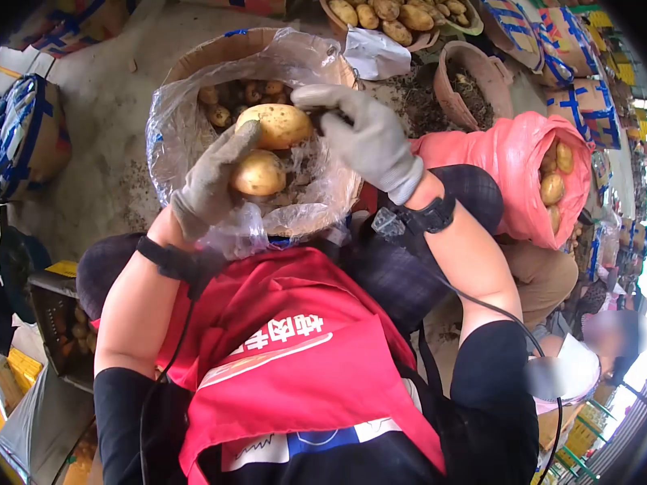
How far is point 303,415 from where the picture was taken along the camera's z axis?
0.566 feet

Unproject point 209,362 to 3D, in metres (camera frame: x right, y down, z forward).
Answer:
(-0.167, 0.175, 0.305)

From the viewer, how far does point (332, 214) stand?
0.465 m

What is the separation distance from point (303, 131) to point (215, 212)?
13.0 centimetres

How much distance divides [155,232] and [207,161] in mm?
102

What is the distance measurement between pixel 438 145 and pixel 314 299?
55.2 centimetres

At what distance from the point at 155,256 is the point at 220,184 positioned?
110 millimetres

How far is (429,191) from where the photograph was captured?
248 mm

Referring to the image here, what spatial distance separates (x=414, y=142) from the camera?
0.674 m

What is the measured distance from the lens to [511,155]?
37.0 cm

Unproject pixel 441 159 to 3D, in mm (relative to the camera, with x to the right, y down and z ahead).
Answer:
(312, -222, 581)

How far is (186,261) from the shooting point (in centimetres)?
25.7

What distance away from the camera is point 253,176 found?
0.241m

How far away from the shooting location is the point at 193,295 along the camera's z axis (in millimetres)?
296

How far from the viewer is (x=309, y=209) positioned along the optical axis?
1.715ft

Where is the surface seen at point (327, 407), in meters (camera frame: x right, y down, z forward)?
(0.005, 0.143, 0.182)

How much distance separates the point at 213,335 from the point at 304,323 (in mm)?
133

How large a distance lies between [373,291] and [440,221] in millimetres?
215
